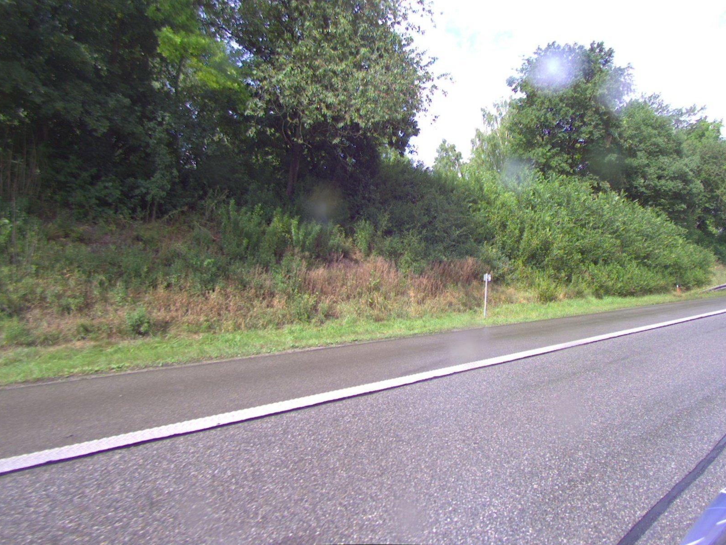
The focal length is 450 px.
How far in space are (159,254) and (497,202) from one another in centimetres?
1556

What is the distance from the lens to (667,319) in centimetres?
1297

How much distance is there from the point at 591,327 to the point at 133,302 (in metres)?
11.1

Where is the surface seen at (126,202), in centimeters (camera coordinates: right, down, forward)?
(-665, -188, 1281)

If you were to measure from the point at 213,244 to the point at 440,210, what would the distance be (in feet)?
33.7

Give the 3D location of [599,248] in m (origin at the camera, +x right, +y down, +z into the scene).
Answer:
(13.08, -1.30, 24.62)

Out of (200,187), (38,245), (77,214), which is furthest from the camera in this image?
(200,187)

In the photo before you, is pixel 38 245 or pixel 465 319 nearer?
pixel 38 245

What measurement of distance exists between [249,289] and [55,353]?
4.71 meters

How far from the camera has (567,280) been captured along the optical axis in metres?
22.1

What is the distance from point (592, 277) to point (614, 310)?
8.03 m

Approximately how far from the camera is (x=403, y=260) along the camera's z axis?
54.8 ft

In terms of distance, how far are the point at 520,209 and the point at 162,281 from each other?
53.8 feet

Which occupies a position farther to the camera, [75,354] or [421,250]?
[421,250]

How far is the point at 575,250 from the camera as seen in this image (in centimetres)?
2336

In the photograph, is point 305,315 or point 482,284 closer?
point 305,315

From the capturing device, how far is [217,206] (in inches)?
591

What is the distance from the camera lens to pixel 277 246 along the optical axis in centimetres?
1456

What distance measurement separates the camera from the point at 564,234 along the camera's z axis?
2252 centimetres

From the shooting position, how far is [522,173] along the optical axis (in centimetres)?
3018

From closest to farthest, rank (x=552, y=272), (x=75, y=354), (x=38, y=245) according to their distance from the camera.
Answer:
(x=75, y=354) < (x=38, y=245) < (x=552, y=272)

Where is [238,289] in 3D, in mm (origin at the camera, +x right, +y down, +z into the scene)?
(-3234, 421, 11804)

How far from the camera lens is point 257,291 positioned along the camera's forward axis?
12092 millimetres
